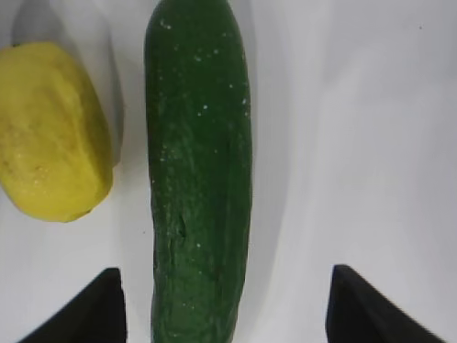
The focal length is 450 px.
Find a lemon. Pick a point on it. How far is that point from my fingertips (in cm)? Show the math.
Where the fingertips would meet: at (223, 298), depth ≈ 12.1 cm
Lemon: at (40, 119), depth ≈ 16.7 cm
Ahead = object depth − fingertip depth = 16.7 − 12.1 = 4.6 cm
Right of the fingertips ≈ -6.8 cm
Down from the fingertips ≈ -5.6 cm
Straight-line distance = √(ahead² + right² + down²) = √(4.6² + (-6.8)² + (-5.6)²) = 9.9 cm
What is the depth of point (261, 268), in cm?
21.9
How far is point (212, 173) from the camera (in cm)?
16.3
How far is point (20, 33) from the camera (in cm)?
20.2
